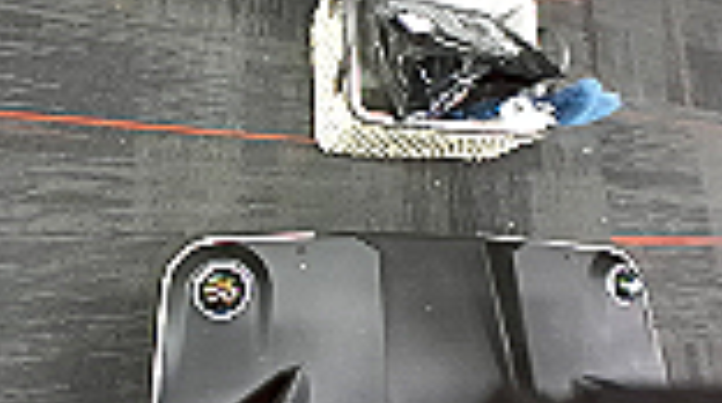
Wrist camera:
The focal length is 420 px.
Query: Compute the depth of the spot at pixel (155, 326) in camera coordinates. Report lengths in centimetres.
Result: 62.0
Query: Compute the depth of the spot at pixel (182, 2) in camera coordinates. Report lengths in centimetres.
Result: 72.8
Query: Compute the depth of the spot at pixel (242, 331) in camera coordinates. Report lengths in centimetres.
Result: 41.8
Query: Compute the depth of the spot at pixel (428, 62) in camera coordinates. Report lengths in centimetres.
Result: 58.5
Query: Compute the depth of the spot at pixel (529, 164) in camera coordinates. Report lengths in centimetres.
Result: 94.1
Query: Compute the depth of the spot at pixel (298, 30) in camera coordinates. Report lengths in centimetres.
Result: 79.8
